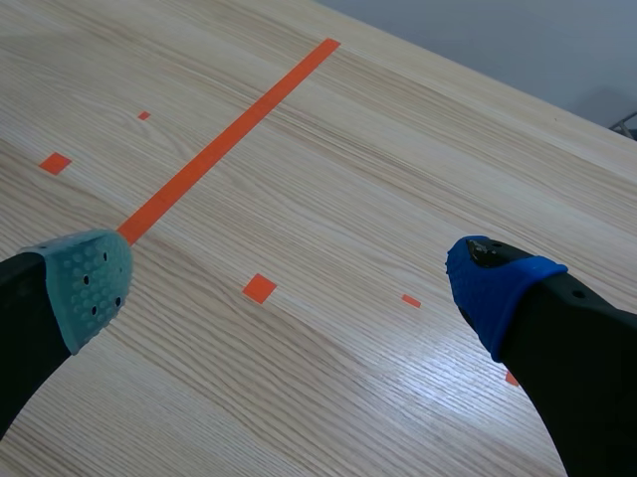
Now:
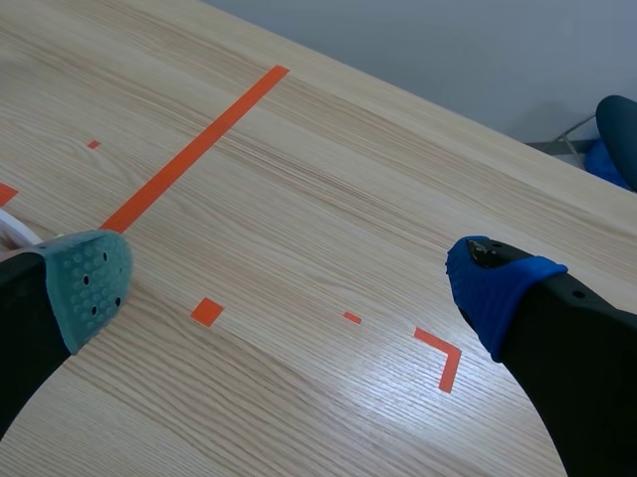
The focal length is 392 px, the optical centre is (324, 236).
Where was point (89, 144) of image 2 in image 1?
[139, 115]
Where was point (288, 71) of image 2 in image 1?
[339, 44]
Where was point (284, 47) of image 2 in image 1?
[335, 20]
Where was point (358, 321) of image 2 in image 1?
[418, 305]
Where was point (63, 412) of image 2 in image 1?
[115, 384]
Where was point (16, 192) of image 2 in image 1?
[69, 161]
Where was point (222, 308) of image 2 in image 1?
[275, 285]
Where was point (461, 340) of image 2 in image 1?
hidden
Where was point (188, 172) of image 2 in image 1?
[239, 145]
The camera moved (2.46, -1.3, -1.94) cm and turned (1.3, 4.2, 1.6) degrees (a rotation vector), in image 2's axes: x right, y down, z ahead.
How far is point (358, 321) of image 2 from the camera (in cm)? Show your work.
Match in image 1: (418, 305)
Lens distortion: small
Without the rotation = (418, 305) rotated by (-1.3, -4.2, -1.6) degrees = (390, 311)
Shift in x = 390 - 358 = 32 px
Pixels from centre = 390 - 324 = 66 px
Depth = (focal length * move right - pixels from centre * move ahead) / shift = (392 * 2.46 - 66 * (-1.94)) / 32 = (964.32 - (-128.04)) / 32 = 1092.36 / 32 = 34.1 cm
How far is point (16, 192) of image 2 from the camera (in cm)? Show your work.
Match in image 1: (69, 161)
Lens distortion: too large to triangulate
Depth by eye ≈ 34.7 cm
